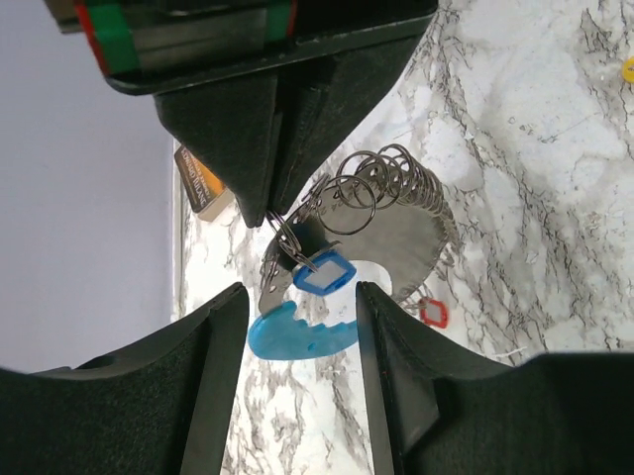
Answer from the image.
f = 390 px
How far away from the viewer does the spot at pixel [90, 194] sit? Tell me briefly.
Depth: 48.6 cm.

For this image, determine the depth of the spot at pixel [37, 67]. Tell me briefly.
The depth is 45.4 cm.

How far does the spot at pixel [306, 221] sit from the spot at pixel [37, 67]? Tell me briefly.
Roughly 48.2 cm.

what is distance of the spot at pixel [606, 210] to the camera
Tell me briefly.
About 29.3 cm from the camera.

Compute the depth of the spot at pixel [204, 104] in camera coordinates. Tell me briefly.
Estimated at 6.7 cm.

